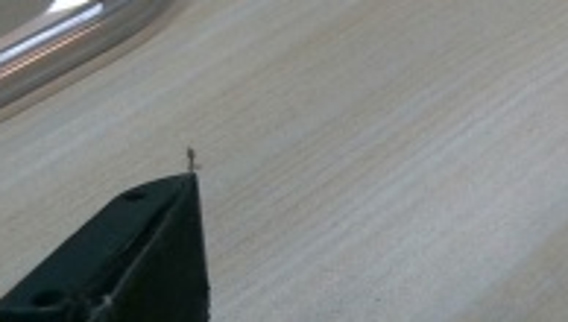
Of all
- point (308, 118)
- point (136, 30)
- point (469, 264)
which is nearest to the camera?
point (469, 264)

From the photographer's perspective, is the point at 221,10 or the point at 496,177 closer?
the point at 496,177

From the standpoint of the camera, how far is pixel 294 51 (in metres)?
0.167

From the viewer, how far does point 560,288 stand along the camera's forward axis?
124 mm

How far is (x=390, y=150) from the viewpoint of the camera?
14.7cm

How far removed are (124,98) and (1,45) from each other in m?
0.039

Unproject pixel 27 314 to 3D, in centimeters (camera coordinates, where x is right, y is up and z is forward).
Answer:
(-2.4, -1.5, 6.6)

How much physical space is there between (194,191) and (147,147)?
0.215 ft

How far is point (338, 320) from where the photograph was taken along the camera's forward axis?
0.418 feet

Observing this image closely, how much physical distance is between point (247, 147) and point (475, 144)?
5.4 centimetres

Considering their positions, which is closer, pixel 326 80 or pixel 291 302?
pixel 291 302

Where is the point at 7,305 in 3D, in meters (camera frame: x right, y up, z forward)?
(-0.027, -0.014, 0.068)

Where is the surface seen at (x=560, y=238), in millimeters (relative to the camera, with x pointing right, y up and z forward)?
(60, -17, 130)

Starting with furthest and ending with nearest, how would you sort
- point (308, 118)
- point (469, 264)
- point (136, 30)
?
point (136, 30) → point (308, 118) → point (469, 264)

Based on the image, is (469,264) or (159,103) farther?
(159,103)

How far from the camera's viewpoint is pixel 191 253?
0.093 m

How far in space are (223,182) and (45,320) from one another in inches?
3.30

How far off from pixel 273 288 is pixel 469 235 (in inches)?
1.70

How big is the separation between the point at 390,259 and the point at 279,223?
26 millimetres

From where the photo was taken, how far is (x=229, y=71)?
6.53 inches

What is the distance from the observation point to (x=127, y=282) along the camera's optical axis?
2.87 inches

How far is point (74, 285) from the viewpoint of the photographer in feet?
0.226

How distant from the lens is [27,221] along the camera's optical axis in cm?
14.8
